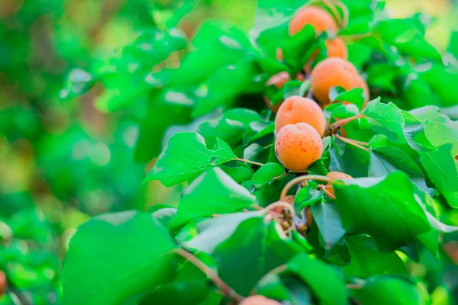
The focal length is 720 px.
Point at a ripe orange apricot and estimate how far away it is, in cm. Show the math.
Pixel: (335, 78)
Edge pixels: (310, 81), (360, 75)
Apparent span = √((360 - 310)² + (81 - 75)²) = 50 px
Real span ≈ 4.2 cm
Depth = focal length · real span / apparent span = 720 · 4.2 / 50 = 60.5 cm
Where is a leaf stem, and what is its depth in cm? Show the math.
Pixel: (210, 275)
Edge pixels: (178, 248), (241, 300)
Apparent span = √((241 - 178)² + (300 - 248)²) = 82 px
Real span ≈ 4.6 cm
Depth = focal length · real span / apparent span = 720 · 4.6 / 82 = 40.4 cm
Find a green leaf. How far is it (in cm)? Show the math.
Pixel: (381, 210)
Edge pixels: (333, 188), (429, 229)
Apparent span = √((429 - 333)² + (229 - 188)²) = 104 px
Real span ≈ 6.3 cm
Depth = focal length · real span / apparent span = 720 · 6.3 / 104 = 43.6 cm
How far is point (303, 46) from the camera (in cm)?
65.1
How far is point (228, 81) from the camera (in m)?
0.658
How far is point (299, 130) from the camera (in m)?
0.491
